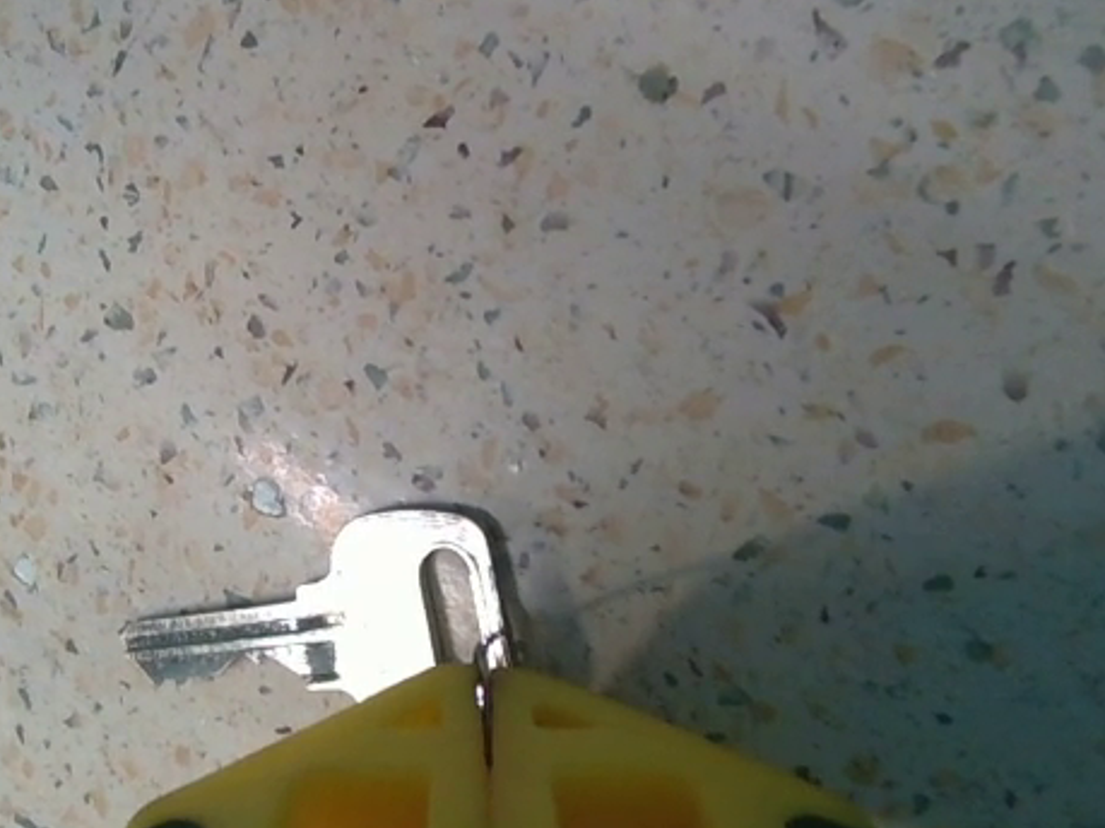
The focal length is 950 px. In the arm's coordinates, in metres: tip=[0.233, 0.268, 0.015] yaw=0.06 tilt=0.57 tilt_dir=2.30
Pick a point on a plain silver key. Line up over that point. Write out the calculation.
Plain silver key: pixel (355, 612)
Going straight down, the gripper lands at: (513, 697)
Error right in the image ≈ -0.019 m
Error up in the image ≈ 0.007 m
Image right, in the arm's axes = (cos(yaw), sin(yaw)) = (cos(0.06), sin(0.06)) = (0.998, 0.060)
Image up, in the arm's axes = (-sin(yaw), cos(yaw)) = (-0.060, 0.998)
Move = error right · image right + error up · image up = -0.019 · (0.998, 0.060) + 0.007 · (-0.060, 0.998) = (-0.019, 0.006) m
Goal = tip + move = (0.233, 0.268) + (-0.019, 0.006) = (0.214, 0.274) m
Length of the move = √((-0.019)² + 0.006²) = 0.01992 m
Lined up already (within 0.02 m)? 0.01992 < 0.02, so yes
